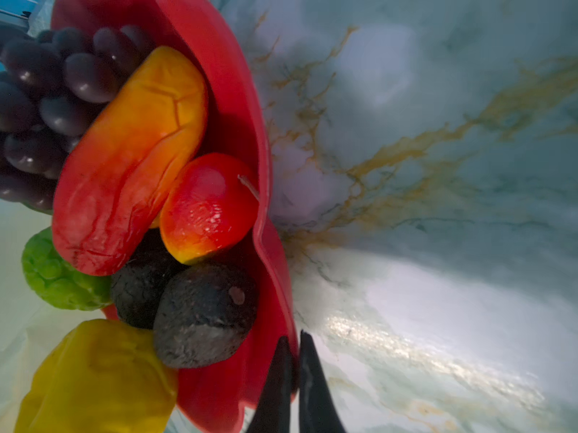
1. 9 centimetres: is the point at [52, 420] farther than that from the camera? (yes/no)
Yes.
2. Report the depth value at the fruits seen at [135, 169]. [centimeters] Roughly is fine. Don't use digits.
Eleven centimetres.
3. Could you estimate how far the point at [544, 381] is from the camera? [centimeters] Roughly is fine. Don't use digits.
Nine centimetres.
4. What's the z-distance of the point at [109, 173] from the camera? [centimeters] Roughly is fine. Don't use digits.
Eleven centimetres.
5. Are the camera and the point at [83, 165] separated by more than 20 centimetres? (yes/no)
No.
